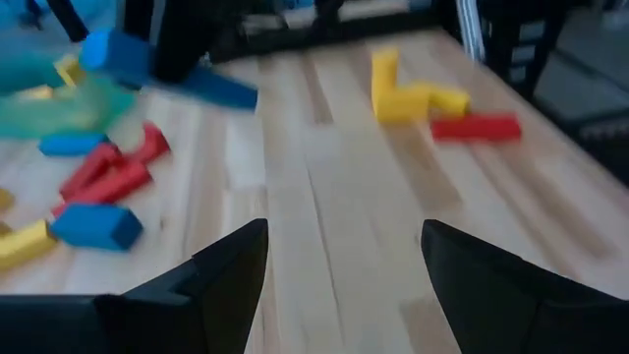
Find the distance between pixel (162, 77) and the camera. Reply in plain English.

Roughly 12.9 centimetres.

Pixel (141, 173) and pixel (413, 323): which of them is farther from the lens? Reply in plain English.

I think pixel (141, 173).

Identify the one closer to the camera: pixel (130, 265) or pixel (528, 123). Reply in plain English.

Pixel (130, 265) is nearer.

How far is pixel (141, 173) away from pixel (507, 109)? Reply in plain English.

42.2 centimetres

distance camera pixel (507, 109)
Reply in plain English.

It's 37.8 centimetres away.

